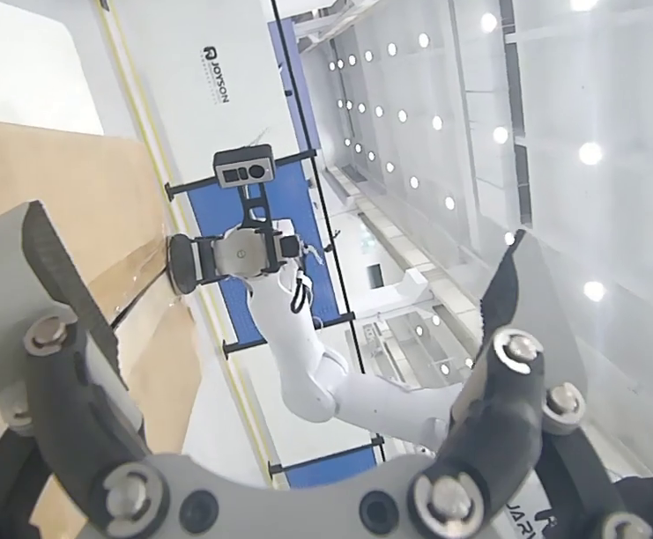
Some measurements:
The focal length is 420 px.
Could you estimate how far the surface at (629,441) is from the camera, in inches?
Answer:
189.4 in
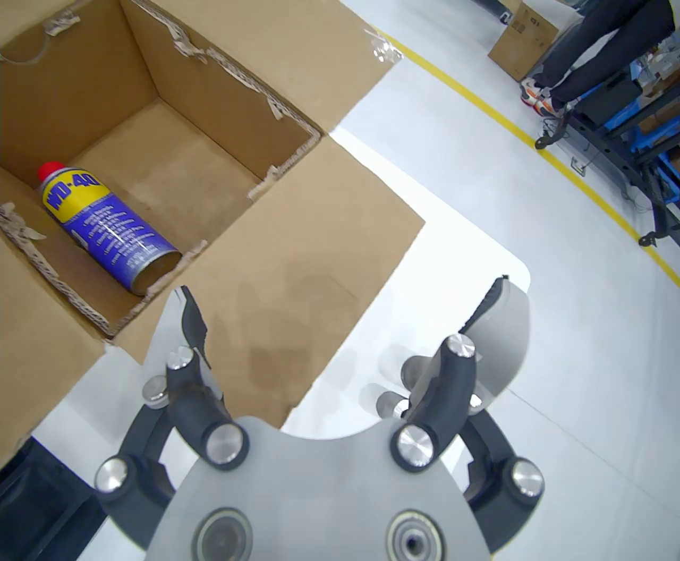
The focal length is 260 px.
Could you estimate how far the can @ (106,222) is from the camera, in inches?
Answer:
10.2 in
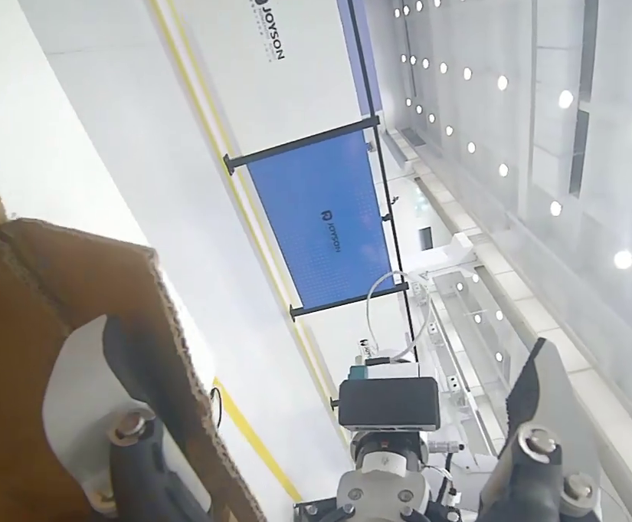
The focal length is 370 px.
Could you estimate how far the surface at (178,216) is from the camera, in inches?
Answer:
83.2 in
